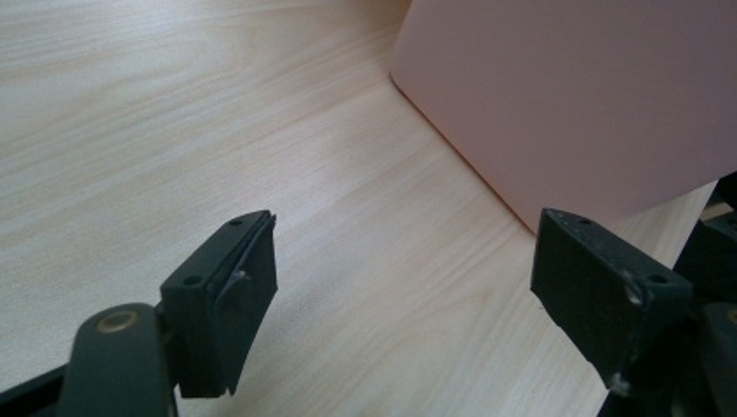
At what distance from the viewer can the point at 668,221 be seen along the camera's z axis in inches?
10.29

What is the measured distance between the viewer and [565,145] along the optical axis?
0.17m

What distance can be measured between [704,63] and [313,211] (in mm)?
154

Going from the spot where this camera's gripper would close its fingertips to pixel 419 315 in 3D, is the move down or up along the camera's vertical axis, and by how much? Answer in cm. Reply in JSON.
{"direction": "down", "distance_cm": 4.1}

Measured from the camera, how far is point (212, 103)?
7.20 inches

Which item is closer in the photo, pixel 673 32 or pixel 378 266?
pixel 673 32

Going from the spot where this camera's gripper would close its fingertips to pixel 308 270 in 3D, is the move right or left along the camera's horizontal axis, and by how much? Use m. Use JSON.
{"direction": "left", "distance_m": 0.036}

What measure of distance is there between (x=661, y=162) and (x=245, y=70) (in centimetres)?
19.4

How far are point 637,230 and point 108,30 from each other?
32.5cm

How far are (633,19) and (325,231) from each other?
0.469ft

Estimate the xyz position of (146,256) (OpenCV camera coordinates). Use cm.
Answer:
(-8.5, 1.8, 14.4)

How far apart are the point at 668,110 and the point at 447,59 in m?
0.10

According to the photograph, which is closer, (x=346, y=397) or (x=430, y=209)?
(x=346, y=397)

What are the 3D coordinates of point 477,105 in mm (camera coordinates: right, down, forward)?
(56, -54, 195)

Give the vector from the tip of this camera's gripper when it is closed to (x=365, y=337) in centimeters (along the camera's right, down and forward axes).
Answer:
(-1.1, 4.7, 4.5)

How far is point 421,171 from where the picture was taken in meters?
0.21

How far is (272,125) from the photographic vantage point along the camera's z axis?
188mm

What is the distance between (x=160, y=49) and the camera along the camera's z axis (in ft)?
0.61

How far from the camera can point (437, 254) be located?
0.19 metres

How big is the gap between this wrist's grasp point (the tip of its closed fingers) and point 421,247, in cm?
7.6

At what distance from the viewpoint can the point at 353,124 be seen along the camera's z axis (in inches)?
8.10

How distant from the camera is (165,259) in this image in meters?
0.15

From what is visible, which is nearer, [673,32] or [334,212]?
[673,32]

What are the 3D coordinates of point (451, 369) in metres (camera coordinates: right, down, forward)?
(0.036, 0.070, 0.165)

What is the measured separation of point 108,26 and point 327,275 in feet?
0.53
